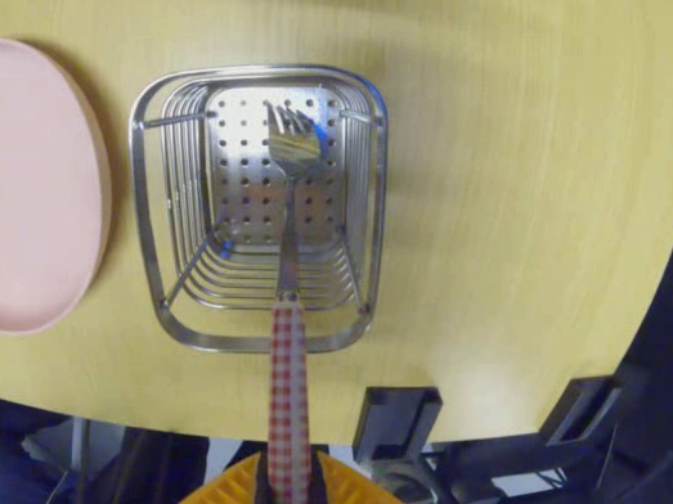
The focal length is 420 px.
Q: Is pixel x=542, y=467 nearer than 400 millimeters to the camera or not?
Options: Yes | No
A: No
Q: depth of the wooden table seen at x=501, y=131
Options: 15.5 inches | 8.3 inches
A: 8.3 inches
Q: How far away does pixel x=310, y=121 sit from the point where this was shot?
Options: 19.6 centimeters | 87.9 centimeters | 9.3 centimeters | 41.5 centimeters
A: 19.6 centimeters
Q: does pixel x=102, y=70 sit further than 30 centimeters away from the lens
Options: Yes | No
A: No
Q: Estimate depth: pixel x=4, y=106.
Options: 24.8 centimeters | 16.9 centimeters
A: 16.9 centimeters
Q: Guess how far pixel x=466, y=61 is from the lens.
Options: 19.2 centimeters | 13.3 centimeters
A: 19.2 centimeters
